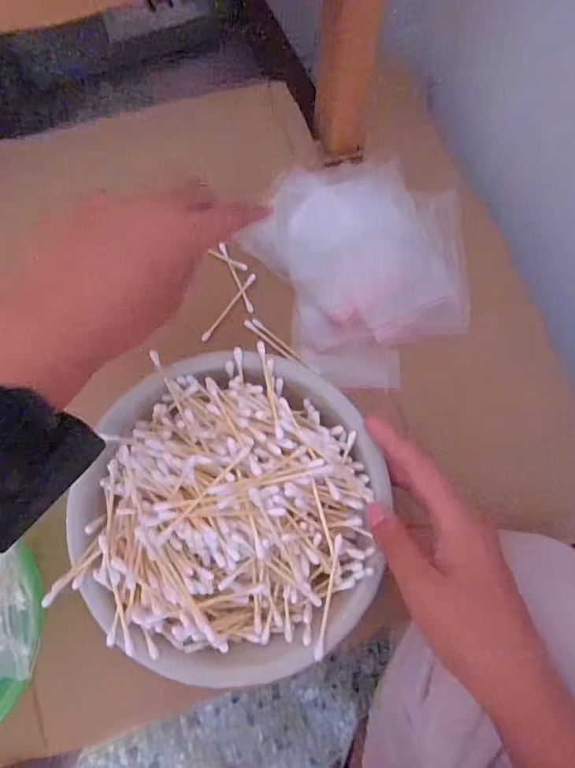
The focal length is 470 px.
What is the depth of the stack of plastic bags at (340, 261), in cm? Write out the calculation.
Edges: (239, 240), (462, 240)
Physical size ≈ 18.2 cm
Size in the image = 462 − 239 = 223 px
Distance = focal length × physical size / size in the image = 470 × 18.2 / 223 = 38.4 cm
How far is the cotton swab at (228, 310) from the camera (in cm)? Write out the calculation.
Edges: (255, 275), (202, 342)
Physical size ≈ 7.0 cm
Size in the image = √((255 − 202)² + (342 − 275)²) = 85 px
Distance = focal length × physical size / size in the image = 470 × 7.0 / 85 = 38.7 cm
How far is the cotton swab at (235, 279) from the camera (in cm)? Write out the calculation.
Edges: (222, 243), (252, 315)
Physical size ≈ 6.5 cm
Size in the image = √((252 − 222)² + (315 − 243)²) = 78 px
Distance = focal length × physical size / size in the image = 470 × 6.5 / 78 = 39.2 cm
